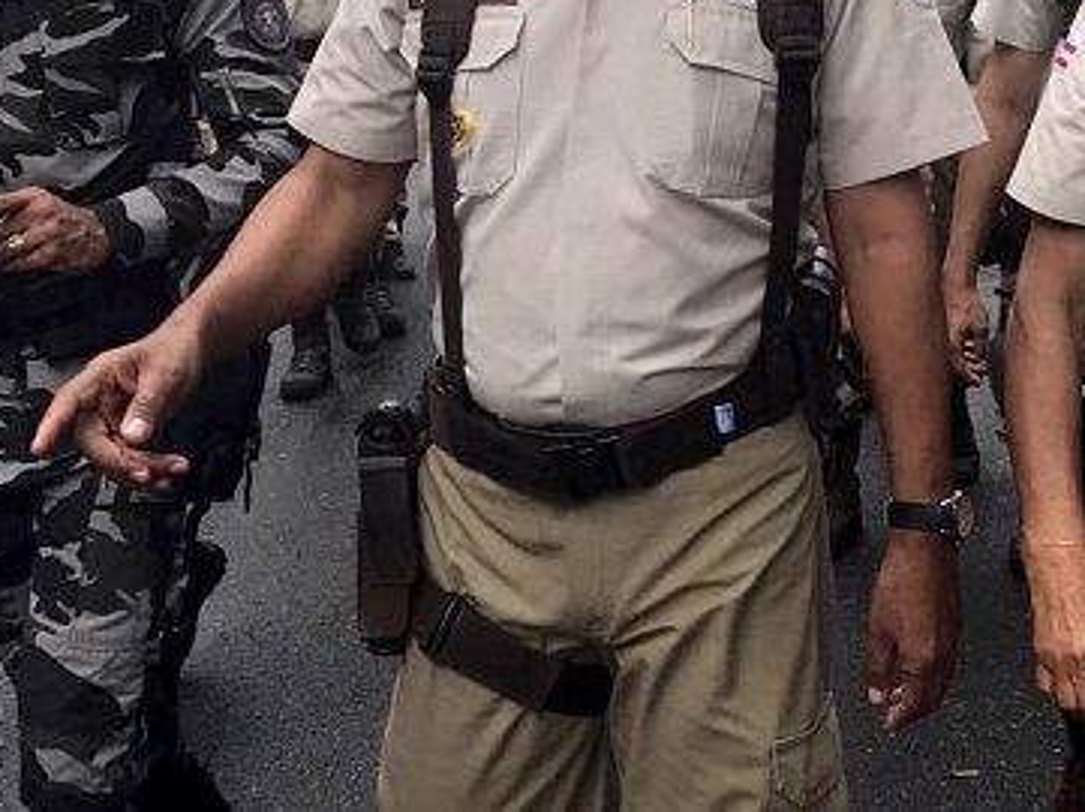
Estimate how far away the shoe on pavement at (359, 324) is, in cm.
710.2
